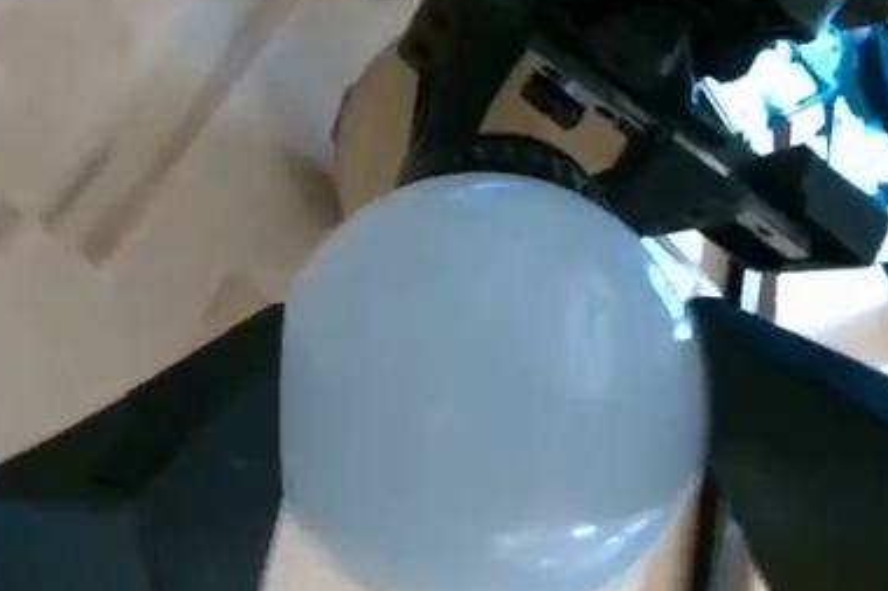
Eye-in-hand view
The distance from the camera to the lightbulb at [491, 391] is 82 millimetres.
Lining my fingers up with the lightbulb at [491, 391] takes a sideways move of 4 millimetres left.
